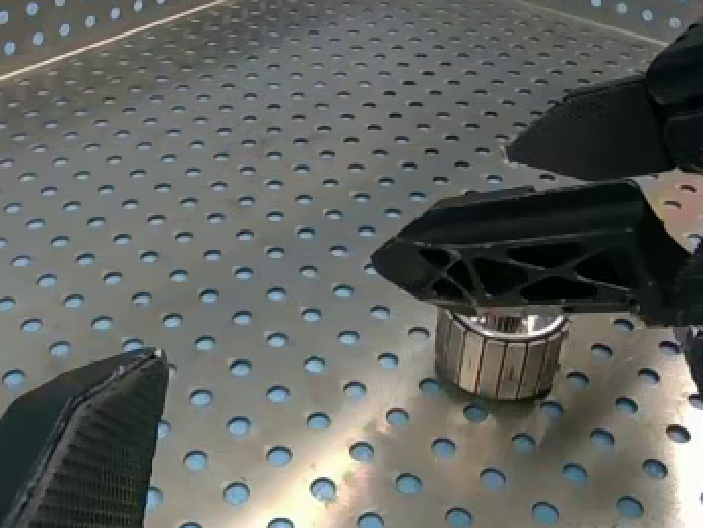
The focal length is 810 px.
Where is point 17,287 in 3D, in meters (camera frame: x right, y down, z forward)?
(-0.108, 0.007, 0.262)

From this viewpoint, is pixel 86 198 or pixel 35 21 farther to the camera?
pixel 35 21

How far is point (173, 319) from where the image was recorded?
25.4 cm

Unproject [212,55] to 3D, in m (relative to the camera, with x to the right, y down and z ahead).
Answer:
(-0.069, -0.104, 0.403)

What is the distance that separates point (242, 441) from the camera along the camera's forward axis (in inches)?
8.43

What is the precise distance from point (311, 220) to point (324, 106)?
0.289 ft

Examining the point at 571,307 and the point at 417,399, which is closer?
the point at 571,307

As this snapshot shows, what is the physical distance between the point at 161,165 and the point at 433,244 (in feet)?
0.535

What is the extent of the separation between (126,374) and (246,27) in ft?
1.207

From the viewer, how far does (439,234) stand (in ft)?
0.630

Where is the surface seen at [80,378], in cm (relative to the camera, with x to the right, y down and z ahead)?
(-2.9, 1.2, 8.8)

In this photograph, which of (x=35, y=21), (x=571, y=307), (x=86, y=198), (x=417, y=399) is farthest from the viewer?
(x=35, y=21)

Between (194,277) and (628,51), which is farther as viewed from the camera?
(628,51)

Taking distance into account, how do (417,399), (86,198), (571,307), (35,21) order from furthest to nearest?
(35,21) → (86,198) → (417,399) → (571,307)

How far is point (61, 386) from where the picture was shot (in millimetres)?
86

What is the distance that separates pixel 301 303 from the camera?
10.22 inches

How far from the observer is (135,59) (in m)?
0.398

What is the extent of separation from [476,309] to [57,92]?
0.815 feet

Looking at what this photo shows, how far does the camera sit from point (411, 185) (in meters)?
0.315

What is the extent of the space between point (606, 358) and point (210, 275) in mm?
128

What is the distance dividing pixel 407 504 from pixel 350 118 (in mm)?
200

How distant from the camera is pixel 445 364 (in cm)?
23.2

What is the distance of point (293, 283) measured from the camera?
26.8 centimetres
